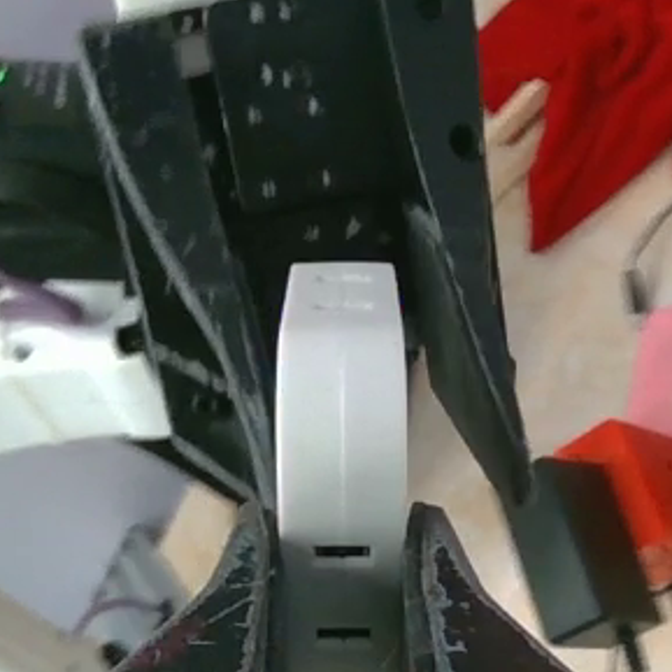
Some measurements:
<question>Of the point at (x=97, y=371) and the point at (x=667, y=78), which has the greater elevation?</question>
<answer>the point at (x=97, y=371)</answer>
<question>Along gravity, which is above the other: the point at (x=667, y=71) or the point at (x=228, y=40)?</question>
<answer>the point at (x=228, y=40)</answer>
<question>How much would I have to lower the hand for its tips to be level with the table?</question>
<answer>13.2 inches</answer>
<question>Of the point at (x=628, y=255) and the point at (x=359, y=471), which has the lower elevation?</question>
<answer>the point at (x=628, y=255)</answer>
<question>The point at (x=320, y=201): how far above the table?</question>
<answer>12.4 inches</answer>
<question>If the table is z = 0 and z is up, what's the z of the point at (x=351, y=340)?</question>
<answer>14.0 inches</answer>
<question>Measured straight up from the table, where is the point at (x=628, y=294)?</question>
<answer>0.0 inches</answer>
